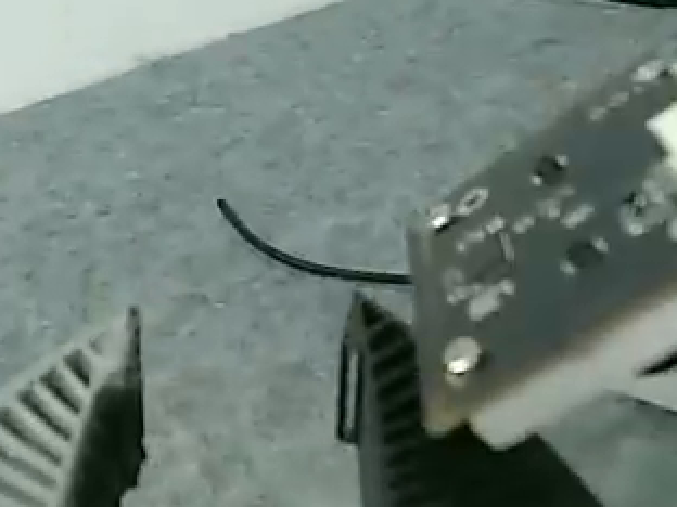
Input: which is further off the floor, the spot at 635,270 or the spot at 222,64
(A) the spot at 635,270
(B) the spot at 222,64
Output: A
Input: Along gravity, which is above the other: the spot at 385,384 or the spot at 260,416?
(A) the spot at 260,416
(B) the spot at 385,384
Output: B
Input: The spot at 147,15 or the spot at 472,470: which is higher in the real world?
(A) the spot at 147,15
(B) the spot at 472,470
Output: B
